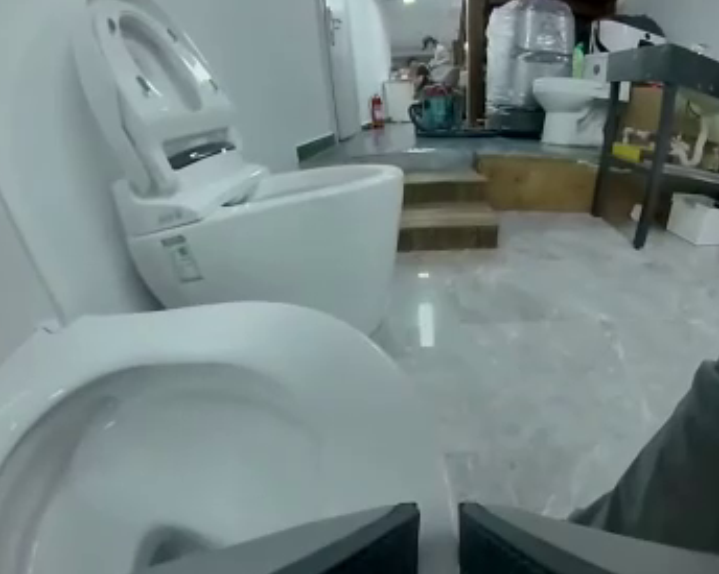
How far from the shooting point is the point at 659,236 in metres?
1.178

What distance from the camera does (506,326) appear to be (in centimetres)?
78.6

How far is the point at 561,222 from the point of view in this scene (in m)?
1.423

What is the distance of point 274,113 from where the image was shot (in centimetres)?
167.3

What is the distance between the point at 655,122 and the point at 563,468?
2.249 metres

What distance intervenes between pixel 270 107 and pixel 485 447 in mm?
1823

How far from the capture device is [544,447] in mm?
456

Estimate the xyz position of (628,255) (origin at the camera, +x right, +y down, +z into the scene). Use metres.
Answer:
(1.114, -0.184, 1.044)

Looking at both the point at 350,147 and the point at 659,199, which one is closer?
the point at 659,199

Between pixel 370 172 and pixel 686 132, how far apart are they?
1.771m

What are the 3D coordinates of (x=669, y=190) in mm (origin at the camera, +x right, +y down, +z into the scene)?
(1647, -634, 1222)

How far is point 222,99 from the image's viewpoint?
836 millimetres

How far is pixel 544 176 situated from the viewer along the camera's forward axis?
58.82 inches

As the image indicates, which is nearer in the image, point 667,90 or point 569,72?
point 667,90

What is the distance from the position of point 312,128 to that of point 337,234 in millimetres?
1862

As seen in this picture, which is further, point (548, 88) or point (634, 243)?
point (548, 88)

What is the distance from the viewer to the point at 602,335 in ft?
2.224

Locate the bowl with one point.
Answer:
(182, 420)
